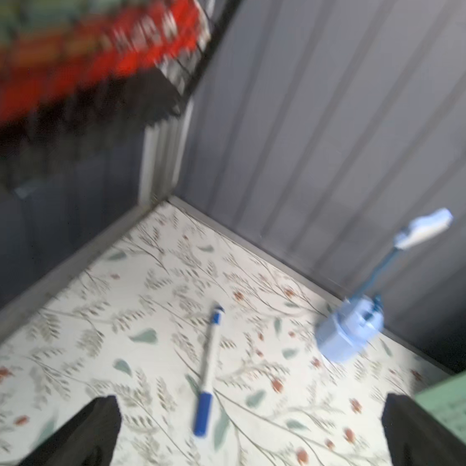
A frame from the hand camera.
The photo places the blue-capped pen at column 209, row 369 at a depth of 33cm.
Compared with the fingertips, the blue-capped pen at column 209, row 369 sits off to the side by 4cm left.
